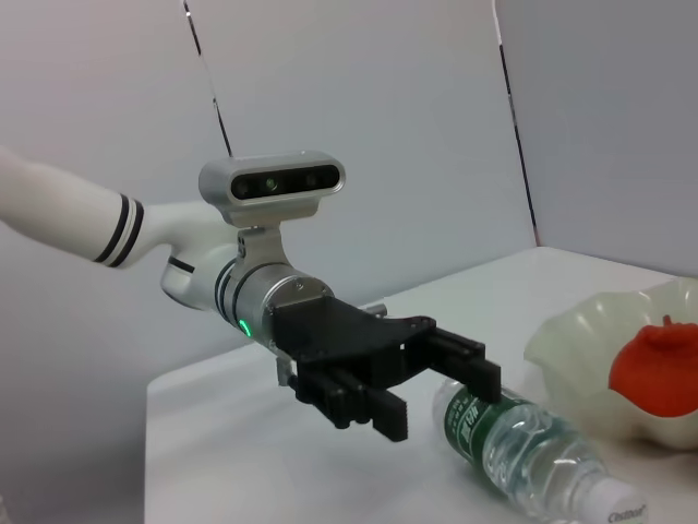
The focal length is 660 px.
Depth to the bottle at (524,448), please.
Looks like 40.5 cm.

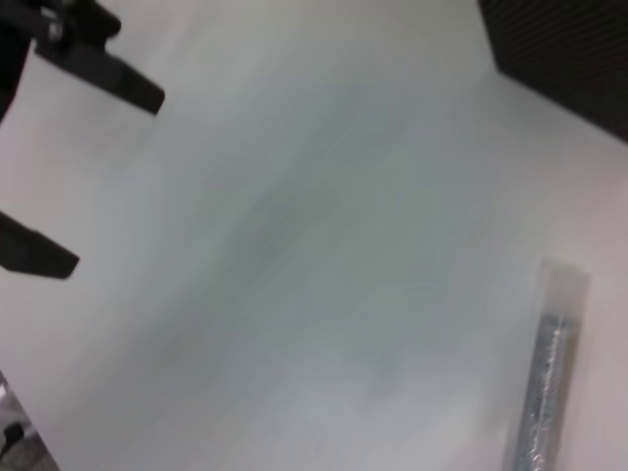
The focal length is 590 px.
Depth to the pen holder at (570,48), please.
Looks like 19.1 cm.

